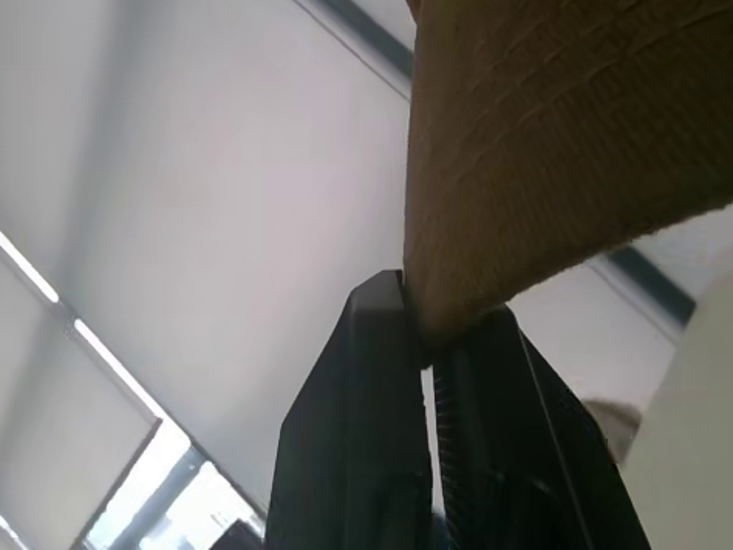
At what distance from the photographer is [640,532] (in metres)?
0.063

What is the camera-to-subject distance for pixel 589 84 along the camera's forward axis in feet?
0.200

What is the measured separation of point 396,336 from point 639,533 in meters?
0.032

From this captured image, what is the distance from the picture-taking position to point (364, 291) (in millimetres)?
83

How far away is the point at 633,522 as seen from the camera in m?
0.063

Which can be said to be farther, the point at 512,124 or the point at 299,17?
the point at 299,17

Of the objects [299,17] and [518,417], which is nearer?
[518,417]

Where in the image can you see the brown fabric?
[608,102]

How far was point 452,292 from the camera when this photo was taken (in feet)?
0.238

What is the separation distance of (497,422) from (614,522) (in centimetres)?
1.5

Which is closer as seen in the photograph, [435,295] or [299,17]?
[435,295]

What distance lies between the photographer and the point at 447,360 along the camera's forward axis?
0.072m

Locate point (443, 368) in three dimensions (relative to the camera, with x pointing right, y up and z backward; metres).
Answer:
(0.009, -0.011, -0.073)

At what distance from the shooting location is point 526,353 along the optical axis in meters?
0.071

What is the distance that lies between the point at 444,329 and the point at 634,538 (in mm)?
29

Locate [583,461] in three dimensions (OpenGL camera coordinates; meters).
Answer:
(0.023, -0.020, -0.067)

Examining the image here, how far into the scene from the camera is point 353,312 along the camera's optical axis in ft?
0.255
